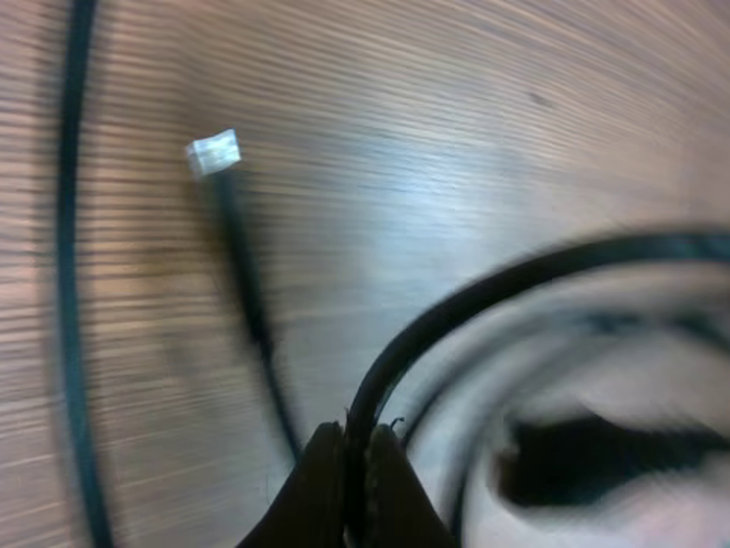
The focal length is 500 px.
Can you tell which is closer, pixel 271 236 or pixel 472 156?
pixel 271 236

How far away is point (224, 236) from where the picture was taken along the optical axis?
0.444 feet

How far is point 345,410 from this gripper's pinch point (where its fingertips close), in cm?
8.6

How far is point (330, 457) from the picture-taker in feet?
0.252

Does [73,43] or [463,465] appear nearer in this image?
[73,43]

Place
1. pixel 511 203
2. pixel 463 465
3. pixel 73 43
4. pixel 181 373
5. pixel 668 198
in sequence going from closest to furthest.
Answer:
pixel 73 43 < pixel 181 373 < pixel 511 203 < pixel 463 465 < pixel 668 198

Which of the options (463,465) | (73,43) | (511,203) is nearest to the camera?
(73,43)

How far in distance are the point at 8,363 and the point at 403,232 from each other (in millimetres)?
120

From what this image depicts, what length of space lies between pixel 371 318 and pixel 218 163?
0.077m

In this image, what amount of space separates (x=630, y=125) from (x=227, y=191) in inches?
8.21

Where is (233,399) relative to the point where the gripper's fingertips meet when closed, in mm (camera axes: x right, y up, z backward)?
(-38, -4, -56)

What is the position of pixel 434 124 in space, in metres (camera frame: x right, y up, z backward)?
(0.024, 0.051, -0.169)

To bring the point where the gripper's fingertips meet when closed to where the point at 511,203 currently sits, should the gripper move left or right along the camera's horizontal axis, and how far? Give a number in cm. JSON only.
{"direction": "right", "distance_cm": 6.3}

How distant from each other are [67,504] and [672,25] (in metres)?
0.317

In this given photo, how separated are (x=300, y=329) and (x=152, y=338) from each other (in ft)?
0.150

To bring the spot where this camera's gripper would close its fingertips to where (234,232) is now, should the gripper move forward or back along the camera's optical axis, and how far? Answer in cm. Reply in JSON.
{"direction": "forward", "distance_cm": 4.2}

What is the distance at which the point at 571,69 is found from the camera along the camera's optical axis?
205 mm

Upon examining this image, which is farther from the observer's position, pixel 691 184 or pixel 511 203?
pixel 691 184

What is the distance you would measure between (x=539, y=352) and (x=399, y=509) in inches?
7.95

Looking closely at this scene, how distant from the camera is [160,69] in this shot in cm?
11.5

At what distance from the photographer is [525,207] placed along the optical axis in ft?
0.693

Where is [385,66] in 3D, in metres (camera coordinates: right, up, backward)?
(0.006, 0.064, -0.152)

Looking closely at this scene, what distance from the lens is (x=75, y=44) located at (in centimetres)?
10.4

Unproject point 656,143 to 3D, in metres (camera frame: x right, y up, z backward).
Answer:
(0.156, 0.070, -0.265)

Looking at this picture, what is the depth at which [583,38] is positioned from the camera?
20.5 centimetres

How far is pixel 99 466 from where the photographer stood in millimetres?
131

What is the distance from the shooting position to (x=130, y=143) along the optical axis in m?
0.115
